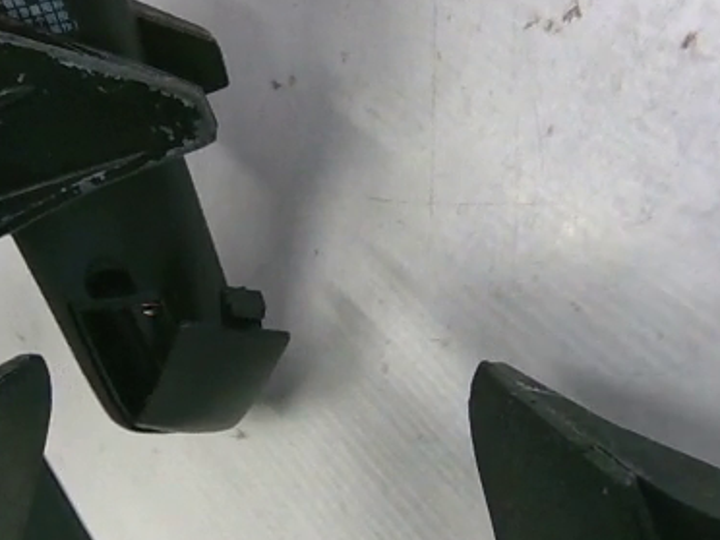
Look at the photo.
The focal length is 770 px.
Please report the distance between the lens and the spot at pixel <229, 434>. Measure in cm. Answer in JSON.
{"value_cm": 24.3}
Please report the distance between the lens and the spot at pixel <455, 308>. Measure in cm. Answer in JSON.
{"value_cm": 18.2}
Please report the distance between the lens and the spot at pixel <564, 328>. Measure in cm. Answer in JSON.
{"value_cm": 16.6}
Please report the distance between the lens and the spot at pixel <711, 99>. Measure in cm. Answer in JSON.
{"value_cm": 14.3}
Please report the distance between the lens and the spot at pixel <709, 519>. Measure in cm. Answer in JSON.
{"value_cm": 7.6}
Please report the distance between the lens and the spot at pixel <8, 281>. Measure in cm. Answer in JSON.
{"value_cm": 33.7}
